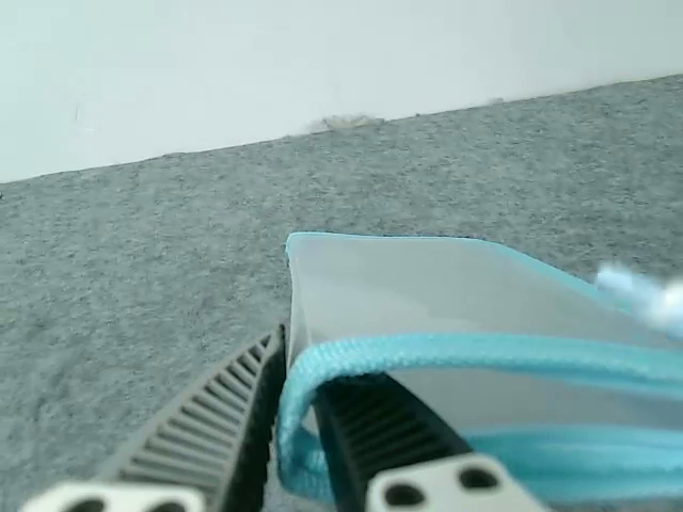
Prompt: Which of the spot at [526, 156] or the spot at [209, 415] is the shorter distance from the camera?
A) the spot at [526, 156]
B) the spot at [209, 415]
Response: B) the spot at [209, 415]

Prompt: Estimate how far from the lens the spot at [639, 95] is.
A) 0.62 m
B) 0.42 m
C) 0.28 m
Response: B) 0.42 m

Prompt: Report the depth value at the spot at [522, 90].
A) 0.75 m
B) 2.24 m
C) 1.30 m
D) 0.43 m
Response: D) 0.43 m

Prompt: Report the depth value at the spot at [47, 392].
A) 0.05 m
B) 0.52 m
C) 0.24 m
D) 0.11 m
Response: C) 0.24 m

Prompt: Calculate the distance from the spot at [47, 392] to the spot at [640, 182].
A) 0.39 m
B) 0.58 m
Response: A) 0.39 m

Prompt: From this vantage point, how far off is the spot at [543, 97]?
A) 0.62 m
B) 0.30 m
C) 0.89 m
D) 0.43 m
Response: D) 0.43 m

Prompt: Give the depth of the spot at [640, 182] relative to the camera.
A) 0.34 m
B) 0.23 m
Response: A) 0.34 m

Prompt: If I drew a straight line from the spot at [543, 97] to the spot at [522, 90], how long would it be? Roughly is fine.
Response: 0.02 m.

